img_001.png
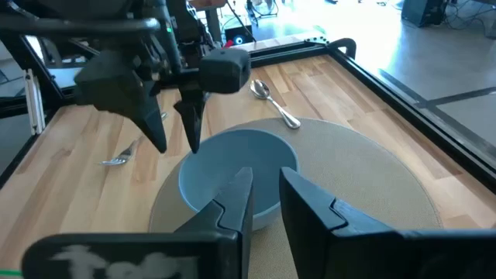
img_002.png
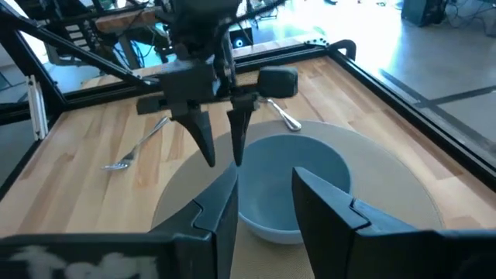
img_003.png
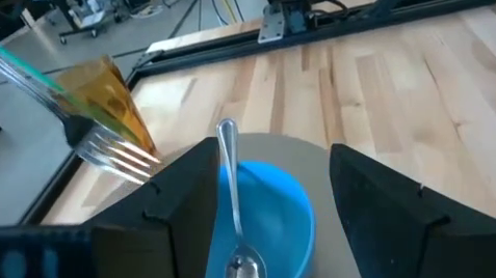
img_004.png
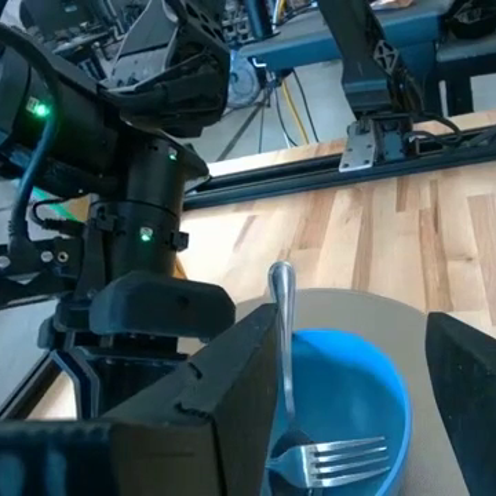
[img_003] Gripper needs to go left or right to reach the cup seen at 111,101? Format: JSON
{"result": "left"}

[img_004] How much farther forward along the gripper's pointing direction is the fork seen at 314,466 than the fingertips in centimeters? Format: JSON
{"result_cm": 12.3}

